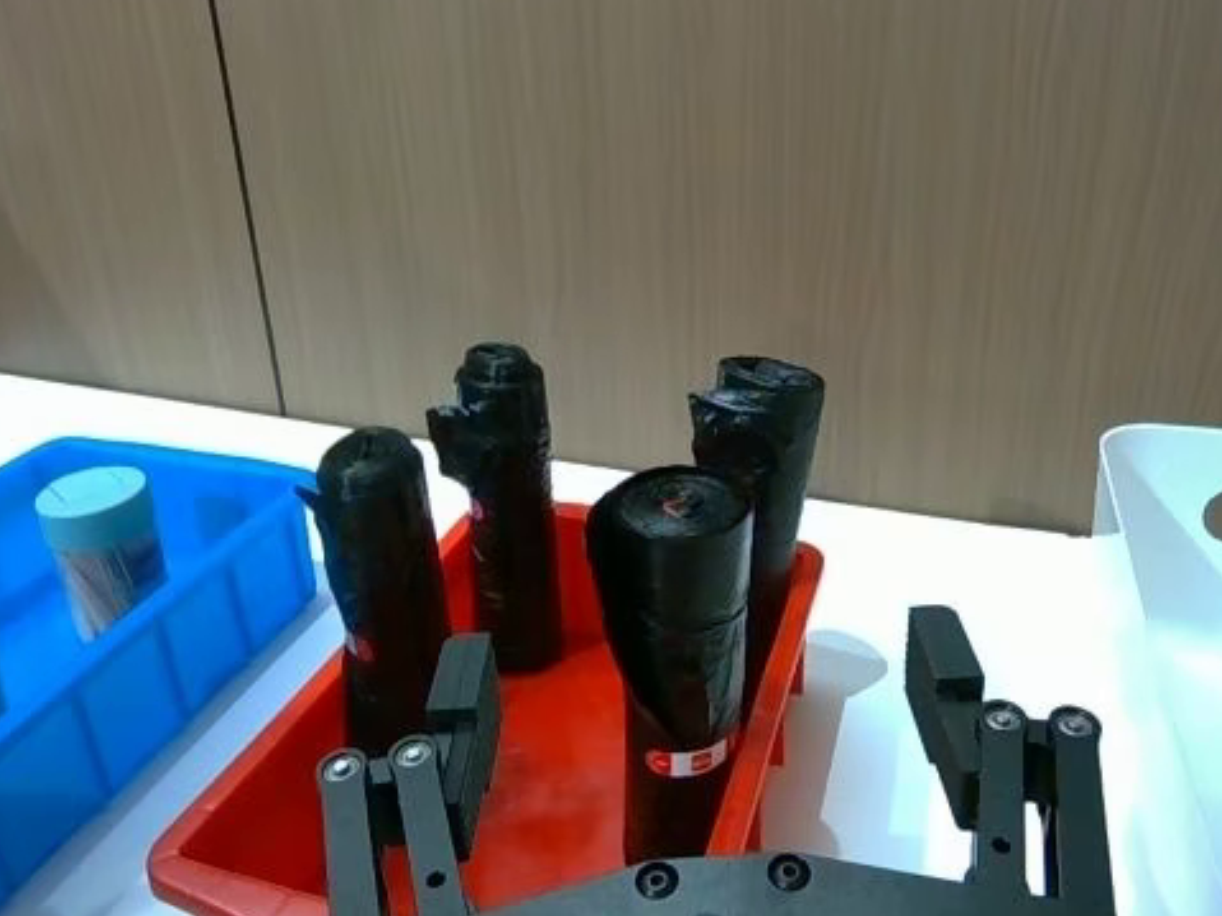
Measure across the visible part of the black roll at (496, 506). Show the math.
Actual span ≈ 16.0 cm
Opposite edges: (479, 345), (515, 670)
Apparent span = √((515 − 479)² + (670 − 345)²) = 327 px
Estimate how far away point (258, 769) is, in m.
0.346
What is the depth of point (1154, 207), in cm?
52.6
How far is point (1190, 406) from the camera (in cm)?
55.7
